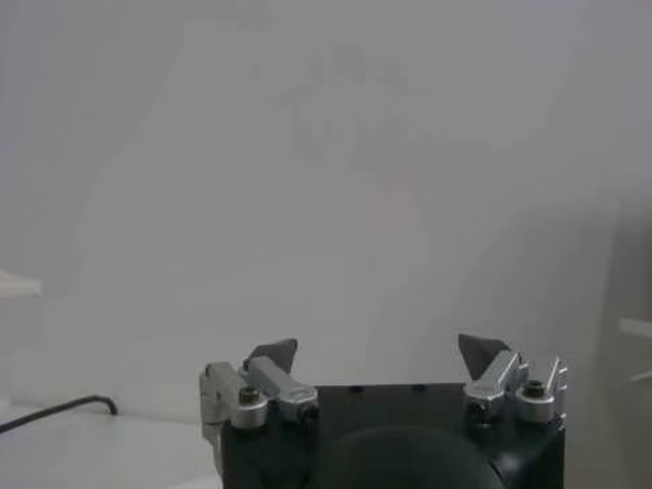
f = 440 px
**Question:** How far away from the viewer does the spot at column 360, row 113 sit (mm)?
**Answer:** 579 mm

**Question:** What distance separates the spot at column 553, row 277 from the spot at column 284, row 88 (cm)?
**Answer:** 45.8 cm

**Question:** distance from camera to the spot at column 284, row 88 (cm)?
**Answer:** 56.8 cm

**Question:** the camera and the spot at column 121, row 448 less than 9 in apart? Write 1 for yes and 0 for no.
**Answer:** 0

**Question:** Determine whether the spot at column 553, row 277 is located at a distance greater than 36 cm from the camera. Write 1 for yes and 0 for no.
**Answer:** 1

